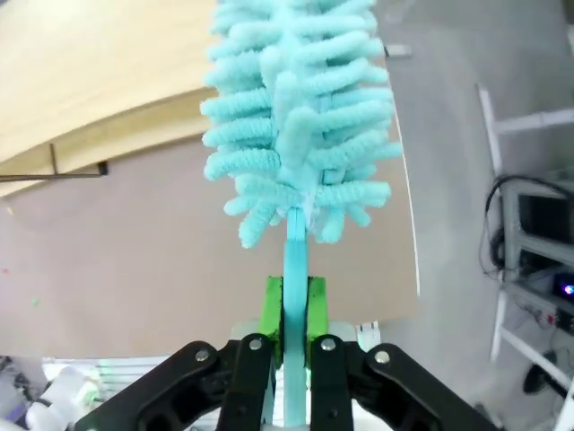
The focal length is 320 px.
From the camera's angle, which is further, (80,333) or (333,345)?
(80,333)

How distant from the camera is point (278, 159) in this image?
0.354 feet

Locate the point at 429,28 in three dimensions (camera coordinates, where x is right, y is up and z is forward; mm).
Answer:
(716, 966, 1311)

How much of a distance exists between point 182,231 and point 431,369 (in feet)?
5.38

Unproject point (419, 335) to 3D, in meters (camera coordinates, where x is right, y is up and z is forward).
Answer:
(0.703, -0.600, 1.542)

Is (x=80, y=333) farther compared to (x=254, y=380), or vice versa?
(x=80, y=333)

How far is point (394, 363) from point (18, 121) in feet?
1.15

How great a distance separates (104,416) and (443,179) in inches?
63.01

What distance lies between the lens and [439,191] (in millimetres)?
1435

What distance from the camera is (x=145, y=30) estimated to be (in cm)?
21.7

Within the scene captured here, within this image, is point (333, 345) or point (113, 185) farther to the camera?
point (113, 185)

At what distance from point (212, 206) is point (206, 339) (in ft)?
0.91

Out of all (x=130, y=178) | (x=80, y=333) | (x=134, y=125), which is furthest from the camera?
(x=80, y=333)

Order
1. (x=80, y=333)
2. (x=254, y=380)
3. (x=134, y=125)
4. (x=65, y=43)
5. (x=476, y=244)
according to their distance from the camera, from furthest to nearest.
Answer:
(x=476, y=244) → (x=80, y=333) → (x=134, y=125) → (x=65, y=43) → (x=254, y=380)

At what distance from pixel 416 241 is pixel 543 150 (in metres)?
0.97

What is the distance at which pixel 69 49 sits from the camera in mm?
216

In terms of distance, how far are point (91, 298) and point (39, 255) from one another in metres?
0.17

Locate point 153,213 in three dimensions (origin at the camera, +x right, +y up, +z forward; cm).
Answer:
(-25.2, 1.6, 58.3)

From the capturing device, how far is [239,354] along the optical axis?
0.10m

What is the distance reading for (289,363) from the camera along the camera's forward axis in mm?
122

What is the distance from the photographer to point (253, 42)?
0.10 meters

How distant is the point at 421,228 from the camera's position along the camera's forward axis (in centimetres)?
145.9

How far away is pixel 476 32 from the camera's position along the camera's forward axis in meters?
1.31
